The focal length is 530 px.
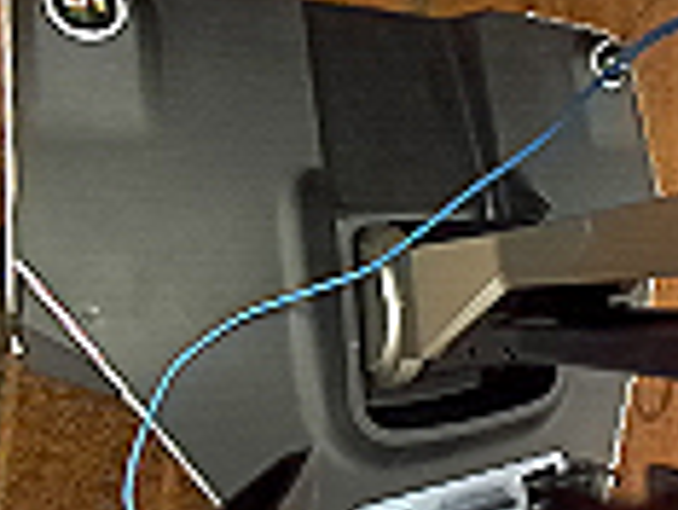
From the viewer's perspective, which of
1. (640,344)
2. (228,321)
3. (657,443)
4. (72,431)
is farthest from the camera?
(657,443)

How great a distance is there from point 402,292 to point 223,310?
5.73 inches

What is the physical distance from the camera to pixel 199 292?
0.415 meters

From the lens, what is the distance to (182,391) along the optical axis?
1.324 feet

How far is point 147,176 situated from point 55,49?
0.109 meters

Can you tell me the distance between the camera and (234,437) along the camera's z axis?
0.413 metres

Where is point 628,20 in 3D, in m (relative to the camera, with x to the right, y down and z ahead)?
(0.570, -0.464, 0.976)

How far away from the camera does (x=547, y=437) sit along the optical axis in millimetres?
484

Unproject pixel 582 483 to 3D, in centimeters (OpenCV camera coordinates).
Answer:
(23.3, 22.0, 48.4)

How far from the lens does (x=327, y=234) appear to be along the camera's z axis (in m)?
0.428

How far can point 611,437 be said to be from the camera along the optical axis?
0.508 metres

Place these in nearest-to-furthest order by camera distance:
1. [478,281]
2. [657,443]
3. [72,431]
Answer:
[478,281]
[72,431]
[657,443]

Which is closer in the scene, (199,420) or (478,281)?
(478,281)

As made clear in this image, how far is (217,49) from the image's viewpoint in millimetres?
441

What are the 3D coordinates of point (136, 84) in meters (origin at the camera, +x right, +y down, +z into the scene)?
(-0.153, -0.131, 0.418)

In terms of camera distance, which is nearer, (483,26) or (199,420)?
(199,420)

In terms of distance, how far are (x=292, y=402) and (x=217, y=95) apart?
25.4 centimetres

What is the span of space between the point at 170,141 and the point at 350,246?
0.528ft

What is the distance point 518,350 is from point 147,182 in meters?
0.295

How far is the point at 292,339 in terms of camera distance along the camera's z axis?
42.6 centimetres

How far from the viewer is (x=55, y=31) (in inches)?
15.84

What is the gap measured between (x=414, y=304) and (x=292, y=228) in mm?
134

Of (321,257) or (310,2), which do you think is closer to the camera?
(321,257)
